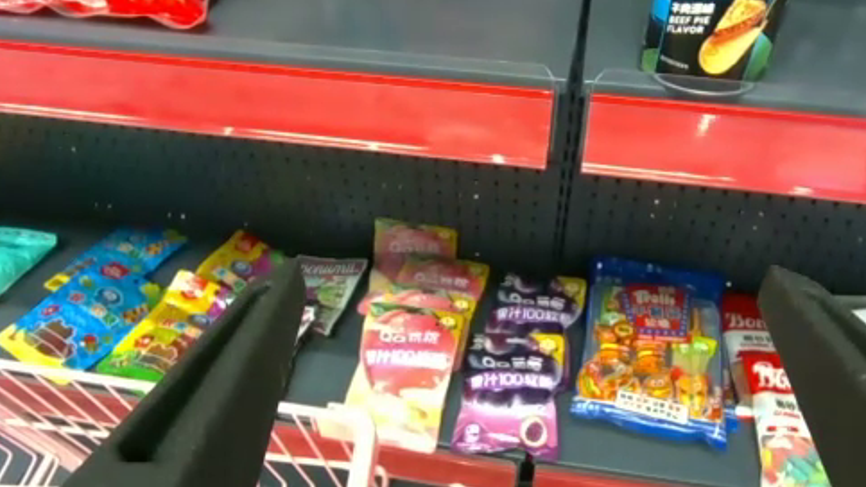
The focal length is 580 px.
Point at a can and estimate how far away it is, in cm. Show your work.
Pixel: (714, 17)
Edges: (650, 19), (776, 31)
Apparent size = √((776 - 650)² + (31 - 19)²) = 127 px
Real size ≈ 5.9 cm
Depth = focal length · real size / apparent size = 580 · 5.9 / 127 = 26.9 cm
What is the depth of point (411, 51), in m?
0.31
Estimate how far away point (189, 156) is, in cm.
71.8
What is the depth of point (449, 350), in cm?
64.4
